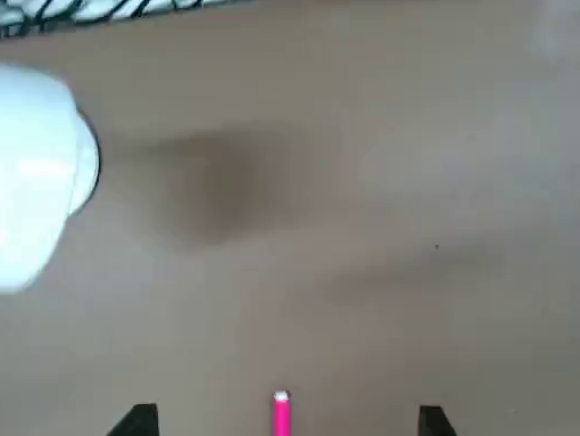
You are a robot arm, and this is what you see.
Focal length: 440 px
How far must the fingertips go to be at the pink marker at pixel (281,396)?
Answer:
Approximately 34.9 centimetres
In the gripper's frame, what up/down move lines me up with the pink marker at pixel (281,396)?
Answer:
Down: 13.3 centimetres
